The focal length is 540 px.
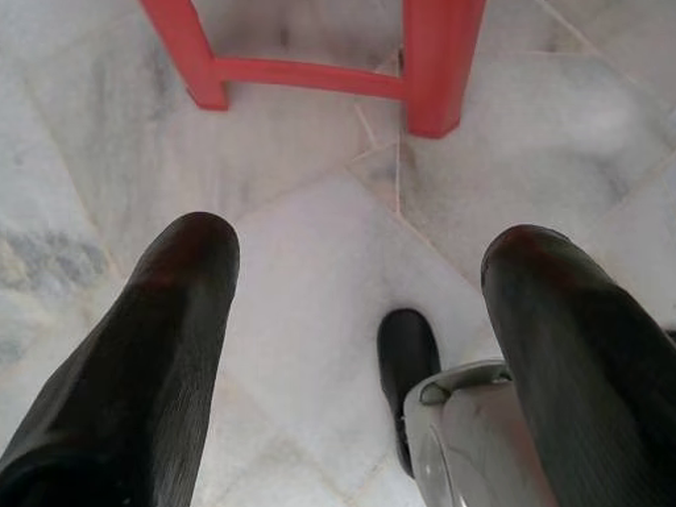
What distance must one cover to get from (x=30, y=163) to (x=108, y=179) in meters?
0.11

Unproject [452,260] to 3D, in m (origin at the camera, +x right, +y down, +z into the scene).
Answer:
(0.140, 0.008, 0.660)

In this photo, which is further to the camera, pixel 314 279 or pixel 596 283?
pixel 314 279

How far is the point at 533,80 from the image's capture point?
664 millimetres

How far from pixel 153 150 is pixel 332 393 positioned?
15.16 inches

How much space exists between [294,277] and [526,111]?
0.36m

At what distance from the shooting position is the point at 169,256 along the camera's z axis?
0.273ft

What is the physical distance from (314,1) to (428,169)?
0.26m

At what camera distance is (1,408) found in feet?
2.26

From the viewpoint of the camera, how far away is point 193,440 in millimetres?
77

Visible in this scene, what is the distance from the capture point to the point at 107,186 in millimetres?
689

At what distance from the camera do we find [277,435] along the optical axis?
66.1 centimetres

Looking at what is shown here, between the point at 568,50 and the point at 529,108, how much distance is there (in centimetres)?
9.0

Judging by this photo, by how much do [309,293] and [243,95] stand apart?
0.881ft

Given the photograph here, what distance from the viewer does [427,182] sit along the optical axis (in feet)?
2.18

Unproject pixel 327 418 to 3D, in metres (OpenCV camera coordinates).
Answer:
(-0.013, 0.201, 0.658)

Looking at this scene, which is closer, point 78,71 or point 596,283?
point 596,283

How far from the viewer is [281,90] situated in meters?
0.68

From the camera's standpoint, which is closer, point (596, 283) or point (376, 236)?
point (596, 283)

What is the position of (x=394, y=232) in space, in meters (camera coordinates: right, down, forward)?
(0.070, -0.026, 0.664)

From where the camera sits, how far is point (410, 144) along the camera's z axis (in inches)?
26.27
